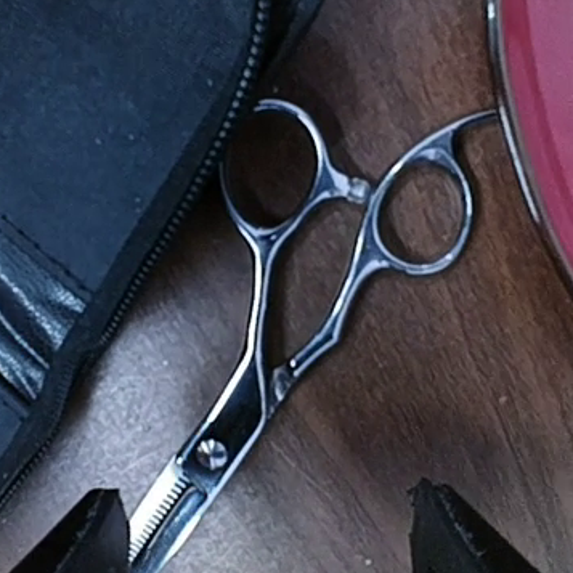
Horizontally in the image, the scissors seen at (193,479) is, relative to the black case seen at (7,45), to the right.
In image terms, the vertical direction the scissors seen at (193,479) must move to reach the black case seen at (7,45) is up.
